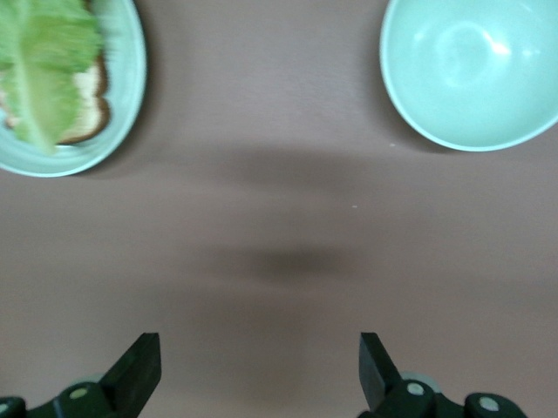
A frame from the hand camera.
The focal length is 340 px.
Distance of the surface at (325, 122) from the lens, in m?
=> Roughly 0.283 m
Compute the depth of the green bowl located at (472, 70) in camera coordinates. Use m.
=> Roughly 0.254 m
Estimate how far from the lens the surface at (240, 22) is. Use m.
=> Roughly 0.270 m
how far is it the surface at (87, 387) to the green bowl located at (472, 70)
Use m.
=> Roughly 0.302 m
Report the depth value at the surface at (22, 144). Use m.
=> Roughly 0.303 m
Which object has the greater depth, the surface at (21, 321) or the surface at (235, 18)?
=> The surface at (21, 321)
Estimate the distance from the camera to the surface at (132, 75). Use m.
=> Roughly 0.279 m
How much is the distance from the surface at (132, 75) to the surface at (240, 22), in m?
=> Roughly 0.099 m
